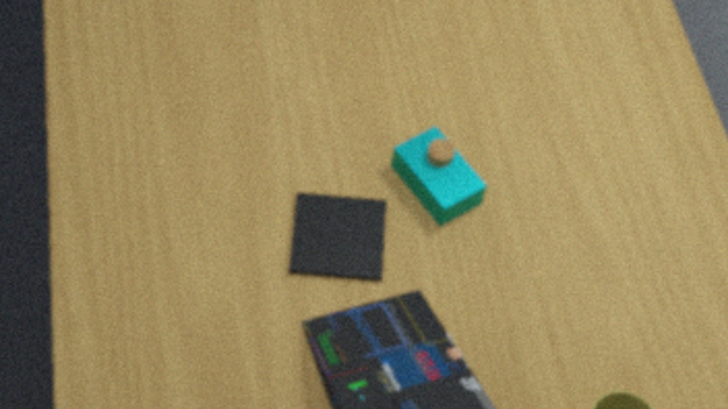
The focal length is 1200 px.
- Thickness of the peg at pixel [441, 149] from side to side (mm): 22
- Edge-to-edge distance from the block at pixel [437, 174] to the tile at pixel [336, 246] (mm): 25
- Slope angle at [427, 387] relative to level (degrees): 23
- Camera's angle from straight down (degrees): 33
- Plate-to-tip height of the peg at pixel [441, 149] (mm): 10
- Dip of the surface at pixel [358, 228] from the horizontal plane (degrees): 0
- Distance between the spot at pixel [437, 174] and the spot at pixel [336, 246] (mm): 104
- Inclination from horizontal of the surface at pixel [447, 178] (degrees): 1
